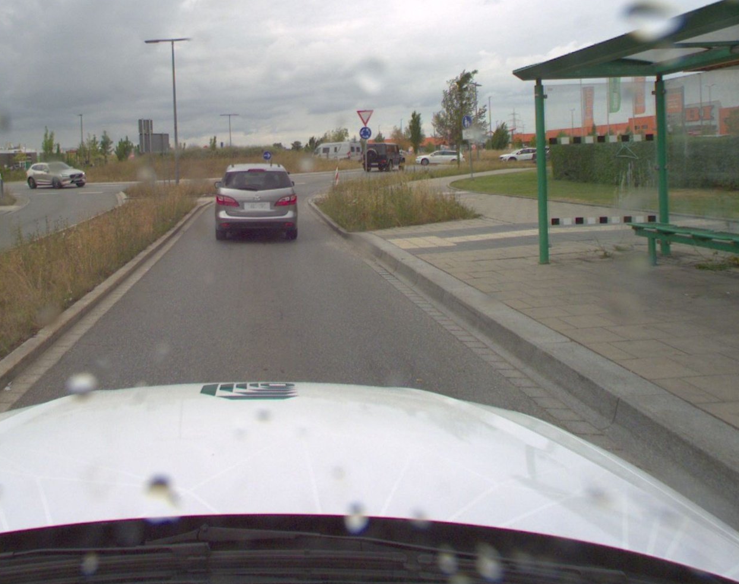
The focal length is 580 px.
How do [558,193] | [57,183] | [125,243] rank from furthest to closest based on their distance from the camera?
[57,183]
[558,193]
[125,243]

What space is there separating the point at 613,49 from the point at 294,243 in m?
6.95

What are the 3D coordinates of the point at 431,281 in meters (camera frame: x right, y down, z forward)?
(0.66, -0.14, 7.27)

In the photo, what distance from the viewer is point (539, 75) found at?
7.26 metres

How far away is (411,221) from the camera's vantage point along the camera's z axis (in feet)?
42.7

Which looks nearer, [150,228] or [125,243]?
[125,243]

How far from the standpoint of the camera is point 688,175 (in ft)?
57.2

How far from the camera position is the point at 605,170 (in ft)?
69.3

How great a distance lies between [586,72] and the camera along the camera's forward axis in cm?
748

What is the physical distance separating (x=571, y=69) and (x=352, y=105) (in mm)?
20286

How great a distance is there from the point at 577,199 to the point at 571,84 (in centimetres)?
859

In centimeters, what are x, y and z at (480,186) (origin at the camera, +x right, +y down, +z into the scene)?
(391, -388, 2232)

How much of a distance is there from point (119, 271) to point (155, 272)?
56cm

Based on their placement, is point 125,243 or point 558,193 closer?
point 125,243

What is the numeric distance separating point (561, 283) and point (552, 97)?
96.8 inches

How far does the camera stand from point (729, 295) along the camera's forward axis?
19.7 ft

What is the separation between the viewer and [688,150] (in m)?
17.1

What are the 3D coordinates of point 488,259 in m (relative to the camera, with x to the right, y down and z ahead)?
(1.47, -0.47, 8.28)

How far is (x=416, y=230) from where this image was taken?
11.6 m

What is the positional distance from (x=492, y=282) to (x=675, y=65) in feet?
11.1

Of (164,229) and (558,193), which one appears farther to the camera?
(558,193)

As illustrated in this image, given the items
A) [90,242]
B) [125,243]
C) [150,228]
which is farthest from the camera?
[150,228]

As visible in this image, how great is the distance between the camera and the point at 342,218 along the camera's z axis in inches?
525
